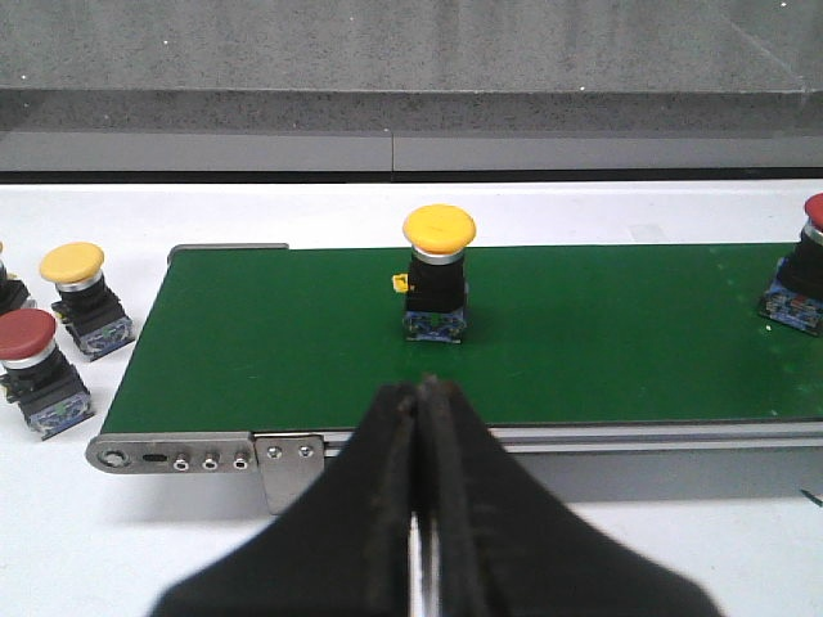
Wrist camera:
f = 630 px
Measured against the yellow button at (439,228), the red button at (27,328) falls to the left in the image.
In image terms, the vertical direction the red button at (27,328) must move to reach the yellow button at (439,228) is up.
